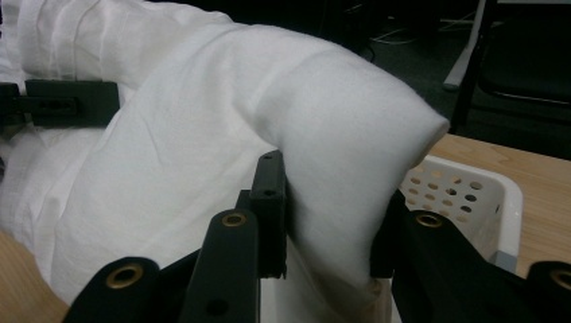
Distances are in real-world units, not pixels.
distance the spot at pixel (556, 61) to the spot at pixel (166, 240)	951 millimetres
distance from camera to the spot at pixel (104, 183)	115 millimetres
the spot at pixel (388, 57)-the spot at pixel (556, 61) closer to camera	the spot at pixel (556, 61)
